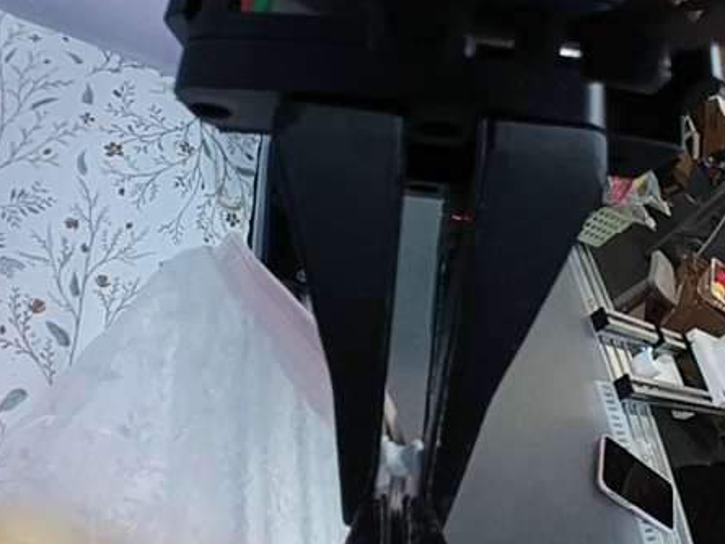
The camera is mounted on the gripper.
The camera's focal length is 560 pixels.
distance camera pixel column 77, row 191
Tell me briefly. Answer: 0.420 m from the camera.
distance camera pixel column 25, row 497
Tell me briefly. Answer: 0.274 m from the camera.
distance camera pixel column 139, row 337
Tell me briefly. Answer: 0.382 m from the camera.
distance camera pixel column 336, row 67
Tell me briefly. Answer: 0.080 m from the camera.
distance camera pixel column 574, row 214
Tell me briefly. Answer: 0.080 m from the camera.
